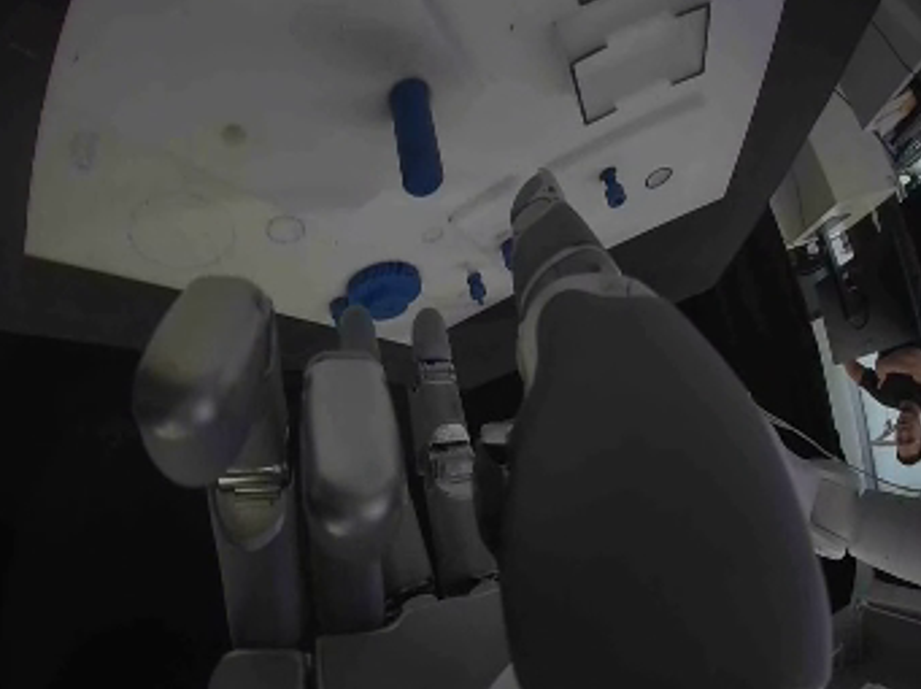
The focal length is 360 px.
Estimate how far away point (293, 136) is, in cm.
12.5
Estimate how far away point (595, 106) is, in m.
0.15
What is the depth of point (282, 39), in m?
0.09
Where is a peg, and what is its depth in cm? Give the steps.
Position in the image: (417, 136)
Edges: (405, 80), (426, 195)
Size in the image = √((426 − 405)² + (195 − 80)²) = 117 px
Physical size ≈ 4.2 cm
Distance from the camera = focal length × physical size / size in the image = 360 × 4.2 / 117 = 12.9 cm
